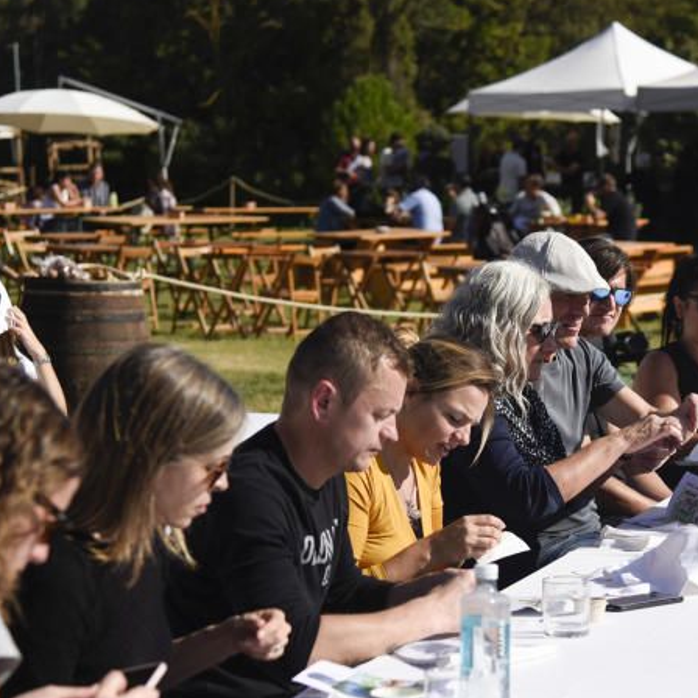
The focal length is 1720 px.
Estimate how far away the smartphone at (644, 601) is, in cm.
351.2
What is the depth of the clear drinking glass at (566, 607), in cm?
331.8
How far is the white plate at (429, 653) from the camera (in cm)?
318.0
